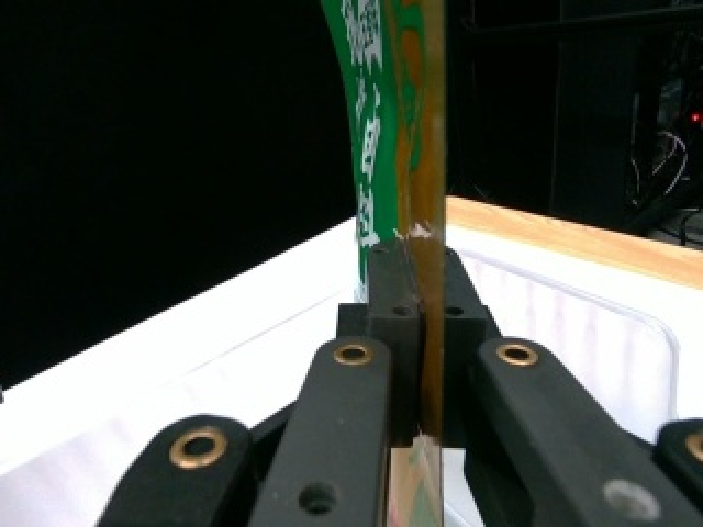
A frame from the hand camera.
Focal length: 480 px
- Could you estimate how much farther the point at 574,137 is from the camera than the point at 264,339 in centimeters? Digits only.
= 104.7
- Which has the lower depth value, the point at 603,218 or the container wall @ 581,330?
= container wall @ 581,330
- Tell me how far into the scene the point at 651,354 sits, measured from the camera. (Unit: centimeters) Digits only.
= 15.9
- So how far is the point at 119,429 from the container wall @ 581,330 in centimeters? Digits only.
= 18.0
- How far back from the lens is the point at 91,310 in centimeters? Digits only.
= 103.5
